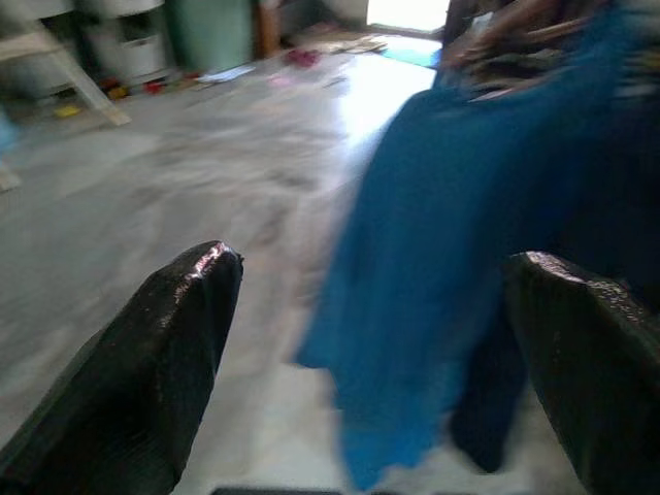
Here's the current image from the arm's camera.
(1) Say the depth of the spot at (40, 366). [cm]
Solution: The distance from the camera to the spot at (40, 366) is 90.3 centimetres.
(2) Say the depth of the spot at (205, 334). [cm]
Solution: The camera sees the spot at (205, 334) at a depth of 8.2 centimetres.
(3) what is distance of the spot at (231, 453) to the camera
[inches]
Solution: Measured from the camera, the spot at (231, 453) is 31.6 inches away.
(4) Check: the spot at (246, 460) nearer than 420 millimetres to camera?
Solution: No
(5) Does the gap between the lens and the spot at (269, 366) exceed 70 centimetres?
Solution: Yes
